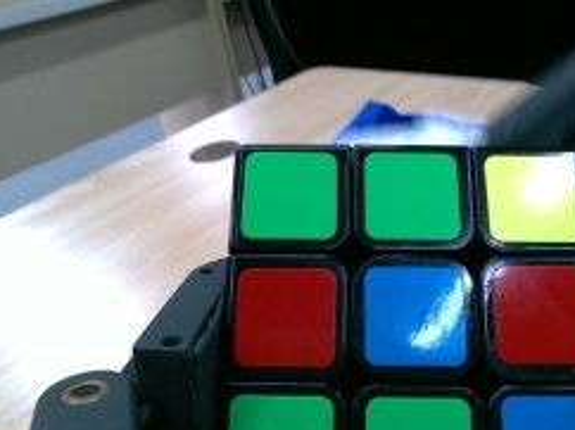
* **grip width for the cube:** 2 cm
